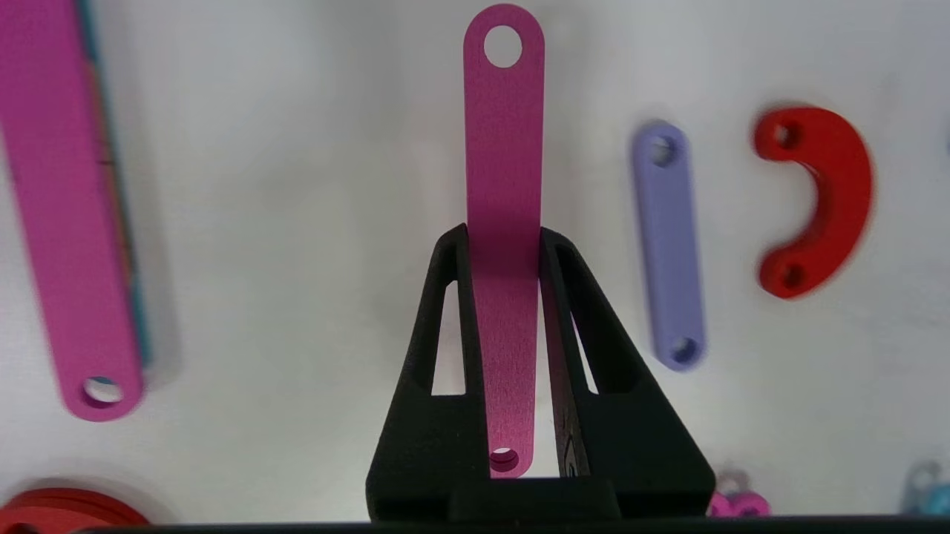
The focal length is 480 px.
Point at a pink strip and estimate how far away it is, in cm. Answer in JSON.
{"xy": [502, 90], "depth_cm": 10.7}
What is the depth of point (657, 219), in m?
0.159
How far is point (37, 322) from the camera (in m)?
0.135
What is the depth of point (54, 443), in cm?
14.3
